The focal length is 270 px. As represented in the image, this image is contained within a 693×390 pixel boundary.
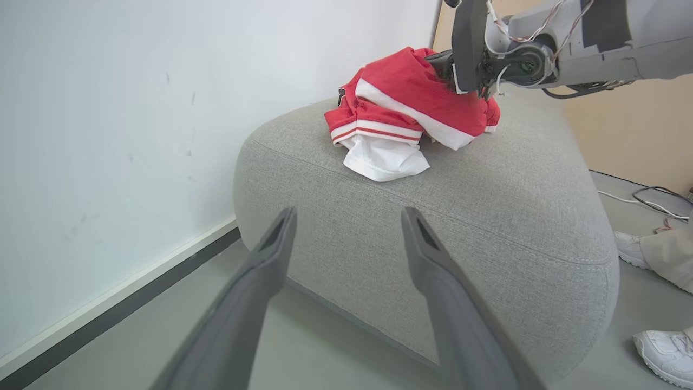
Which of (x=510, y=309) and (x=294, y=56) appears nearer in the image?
(x=510, y=309)

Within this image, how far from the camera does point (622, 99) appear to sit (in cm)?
103.9

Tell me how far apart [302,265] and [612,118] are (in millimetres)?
1487

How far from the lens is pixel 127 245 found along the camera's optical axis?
42.7 cm

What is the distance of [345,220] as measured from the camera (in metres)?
0.339

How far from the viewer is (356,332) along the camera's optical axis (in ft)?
1.617

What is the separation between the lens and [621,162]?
3.806 feet

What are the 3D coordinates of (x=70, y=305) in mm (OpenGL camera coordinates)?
(-432, -155, -376)

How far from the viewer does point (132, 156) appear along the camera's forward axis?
1.276 feet

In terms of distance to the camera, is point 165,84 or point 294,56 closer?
point 165,84

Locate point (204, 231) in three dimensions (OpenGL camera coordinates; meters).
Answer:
(-0.311, -0.054, -0.558)

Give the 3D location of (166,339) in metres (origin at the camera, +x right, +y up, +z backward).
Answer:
(-0.318, -0.232, -0.438)

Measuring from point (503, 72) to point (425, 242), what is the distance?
0.819 ft

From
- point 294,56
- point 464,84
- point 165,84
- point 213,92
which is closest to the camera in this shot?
point 464,84

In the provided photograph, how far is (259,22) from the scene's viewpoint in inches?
19.42

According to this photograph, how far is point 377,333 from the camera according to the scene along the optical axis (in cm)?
41.5

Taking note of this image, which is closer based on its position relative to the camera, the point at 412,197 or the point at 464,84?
the point at 464,84

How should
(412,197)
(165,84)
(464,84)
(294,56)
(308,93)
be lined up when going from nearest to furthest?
(464,84) → (412,197) → (165,84) → (294,56) → (308,93)

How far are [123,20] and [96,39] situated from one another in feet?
0.144

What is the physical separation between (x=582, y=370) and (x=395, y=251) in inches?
19.27

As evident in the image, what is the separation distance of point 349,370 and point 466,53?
1.589 ft

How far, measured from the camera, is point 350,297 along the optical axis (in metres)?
0.387

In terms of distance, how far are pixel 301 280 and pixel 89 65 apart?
0.409 metres
